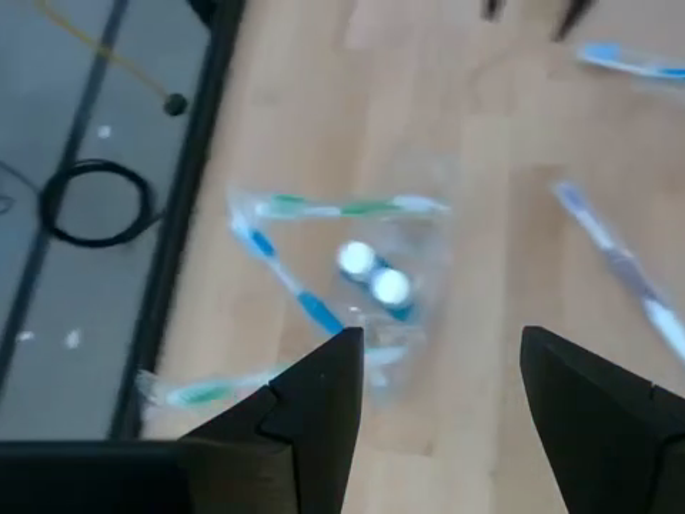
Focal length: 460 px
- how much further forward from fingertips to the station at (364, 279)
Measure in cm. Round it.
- around 19 cm
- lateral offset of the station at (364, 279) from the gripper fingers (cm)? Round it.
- 3 cm to the left
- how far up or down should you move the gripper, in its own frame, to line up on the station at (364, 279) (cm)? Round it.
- 6 cm down
